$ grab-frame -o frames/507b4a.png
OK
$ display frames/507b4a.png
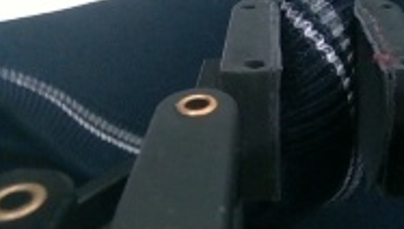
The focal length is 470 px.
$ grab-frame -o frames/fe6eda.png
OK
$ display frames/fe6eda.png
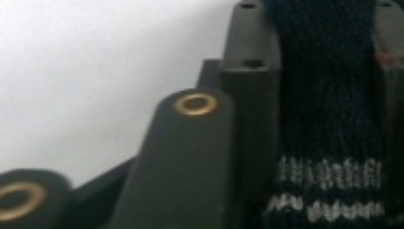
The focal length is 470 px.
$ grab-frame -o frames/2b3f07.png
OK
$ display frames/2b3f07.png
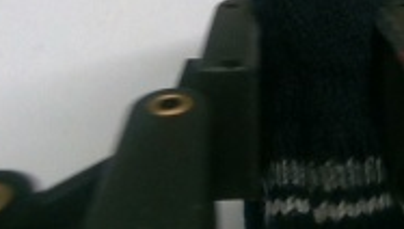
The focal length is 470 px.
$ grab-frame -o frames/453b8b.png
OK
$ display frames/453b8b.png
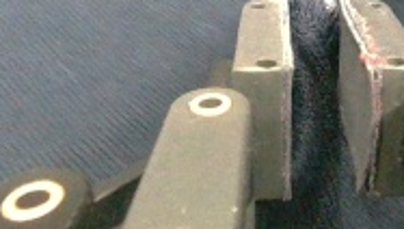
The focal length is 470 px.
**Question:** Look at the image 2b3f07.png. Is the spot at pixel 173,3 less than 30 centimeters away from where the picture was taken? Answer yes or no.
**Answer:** Yes.

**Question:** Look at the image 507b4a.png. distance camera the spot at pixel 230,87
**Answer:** 8.6 centimeters.

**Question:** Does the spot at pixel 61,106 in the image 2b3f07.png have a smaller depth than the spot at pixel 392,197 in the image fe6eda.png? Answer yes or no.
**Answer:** No.

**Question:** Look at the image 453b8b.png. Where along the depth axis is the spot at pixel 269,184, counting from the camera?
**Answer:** 8.9 centimeters.

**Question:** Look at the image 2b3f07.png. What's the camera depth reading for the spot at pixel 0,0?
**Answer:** 18.7 centimeters.

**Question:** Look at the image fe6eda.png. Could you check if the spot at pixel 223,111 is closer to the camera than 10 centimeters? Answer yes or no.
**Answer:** Yes.

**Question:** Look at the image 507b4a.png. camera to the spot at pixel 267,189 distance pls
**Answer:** 9.0 centimeters.

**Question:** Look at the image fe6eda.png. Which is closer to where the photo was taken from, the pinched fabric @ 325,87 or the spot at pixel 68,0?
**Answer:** The pinched fabric @ 325,87.

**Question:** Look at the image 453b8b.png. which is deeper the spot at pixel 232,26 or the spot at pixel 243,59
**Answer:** The spot at pixel 232,26.

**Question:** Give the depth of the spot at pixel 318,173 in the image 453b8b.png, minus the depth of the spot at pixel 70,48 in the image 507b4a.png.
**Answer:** -11.3 centimeters.

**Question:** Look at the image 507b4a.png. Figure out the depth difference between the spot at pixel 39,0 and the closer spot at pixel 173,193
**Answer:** 18.8 centimeters.

